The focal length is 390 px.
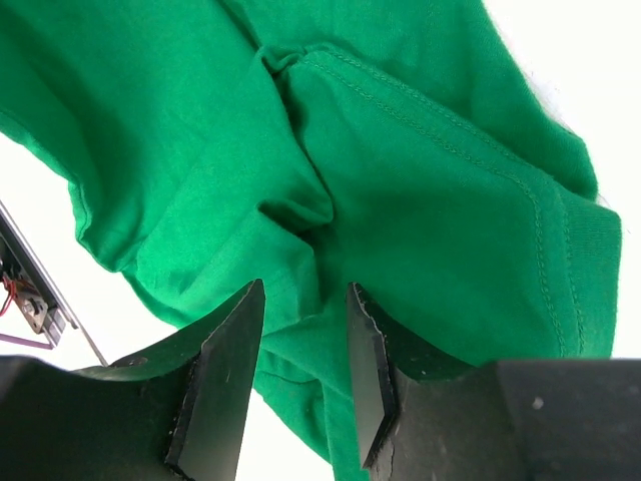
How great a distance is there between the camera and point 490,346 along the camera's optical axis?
12.4 centimetres

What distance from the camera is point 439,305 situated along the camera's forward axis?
5.25 inches

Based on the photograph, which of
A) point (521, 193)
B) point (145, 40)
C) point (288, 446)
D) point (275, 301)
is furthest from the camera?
point (288, 446)

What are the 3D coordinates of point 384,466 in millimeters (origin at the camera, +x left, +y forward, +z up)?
(-13, 78, -44)

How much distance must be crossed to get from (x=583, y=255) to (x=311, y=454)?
0.668ft

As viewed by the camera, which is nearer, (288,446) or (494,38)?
(494,38)

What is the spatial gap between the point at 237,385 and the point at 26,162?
1.159 feet

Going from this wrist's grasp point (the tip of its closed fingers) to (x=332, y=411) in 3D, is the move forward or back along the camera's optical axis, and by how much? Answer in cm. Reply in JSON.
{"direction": "forward", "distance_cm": 3.4}

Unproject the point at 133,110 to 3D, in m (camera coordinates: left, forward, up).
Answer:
(0.107, 0.223, 0.078)

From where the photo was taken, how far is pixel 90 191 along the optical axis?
0.233 meters

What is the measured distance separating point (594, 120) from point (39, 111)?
0.250m

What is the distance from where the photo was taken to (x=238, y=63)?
0.168 meters

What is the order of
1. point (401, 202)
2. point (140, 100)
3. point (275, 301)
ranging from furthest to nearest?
point (140, 100) > point (275, 301) > point (401, 202)

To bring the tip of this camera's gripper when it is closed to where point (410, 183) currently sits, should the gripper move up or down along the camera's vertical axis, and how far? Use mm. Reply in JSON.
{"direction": "up", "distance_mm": 37}

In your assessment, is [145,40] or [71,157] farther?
[71,157]

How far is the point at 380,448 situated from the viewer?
3.01 inches

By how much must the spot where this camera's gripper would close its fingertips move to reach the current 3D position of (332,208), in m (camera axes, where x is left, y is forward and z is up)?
(-0.011, 0.009, 0.032)

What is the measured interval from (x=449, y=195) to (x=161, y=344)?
9.4cm

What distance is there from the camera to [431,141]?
0.123 meters

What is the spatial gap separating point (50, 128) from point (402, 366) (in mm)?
225

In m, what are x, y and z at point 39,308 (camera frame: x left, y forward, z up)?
(0.298, 0.411, -0.065)

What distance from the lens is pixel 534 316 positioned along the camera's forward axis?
0.115 meters

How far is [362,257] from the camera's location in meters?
0.156

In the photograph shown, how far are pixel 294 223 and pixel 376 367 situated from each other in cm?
9.6

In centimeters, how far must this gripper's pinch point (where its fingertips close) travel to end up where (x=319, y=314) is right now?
2.4

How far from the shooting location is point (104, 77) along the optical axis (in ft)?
0.709

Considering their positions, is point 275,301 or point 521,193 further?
point 275,301
